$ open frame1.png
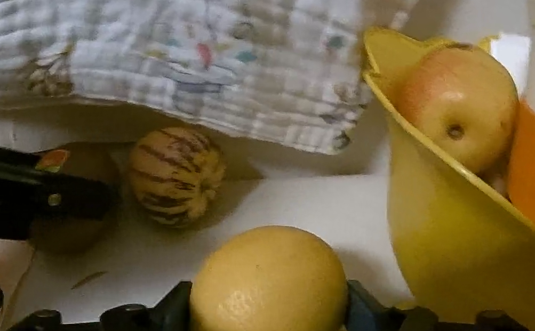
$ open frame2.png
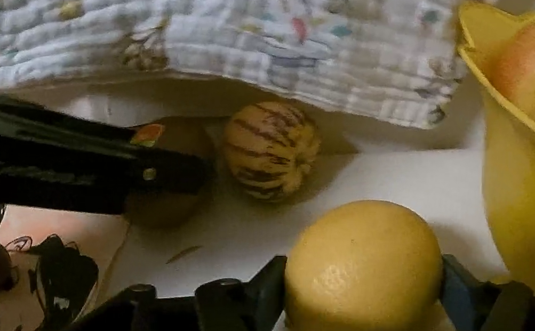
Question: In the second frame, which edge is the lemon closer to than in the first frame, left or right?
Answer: right

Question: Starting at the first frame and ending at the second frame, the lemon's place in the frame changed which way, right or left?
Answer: right

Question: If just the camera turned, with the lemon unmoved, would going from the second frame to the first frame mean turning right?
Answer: yes

